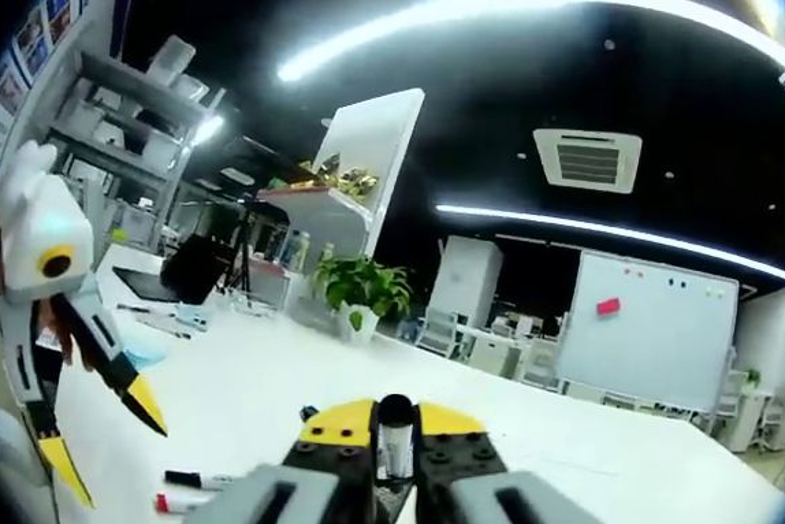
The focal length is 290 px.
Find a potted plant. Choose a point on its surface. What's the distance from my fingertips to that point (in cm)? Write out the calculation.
Where the fingertips would meet: pixel (423, 380), depth ≈ 12.8 cm
Potted plant: pixel (364, 289), depth ≈ 92.3 cm
Forward = object depth - fingertip depth = 92.3 - 12.8 = 79.5 cm
Right of the fingertips ≈ -12.5 cm
Down from the fingertips ≈ 3.0 cm
Distance = √(forward² + right² + down²) = √(79.5² + (-12.5)² + 3.0²) = 80.5 cm
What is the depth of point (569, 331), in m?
1.073
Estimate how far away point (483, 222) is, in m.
5.244
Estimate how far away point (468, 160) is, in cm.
314.5
